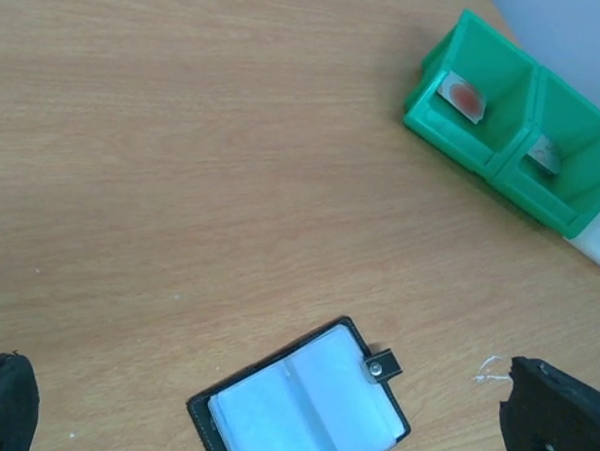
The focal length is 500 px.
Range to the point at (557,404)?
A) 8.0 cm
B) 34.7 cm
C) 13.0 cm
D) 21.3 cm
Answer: A
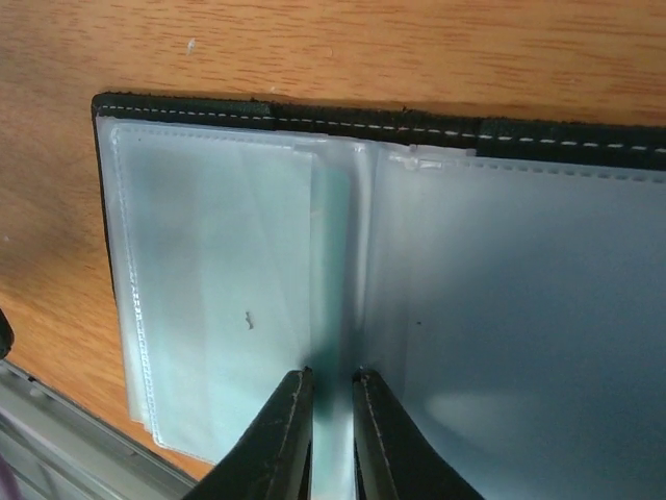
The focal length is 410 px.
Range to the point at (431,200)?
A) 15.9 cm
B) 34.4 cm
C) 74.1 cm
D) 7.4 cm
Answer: D
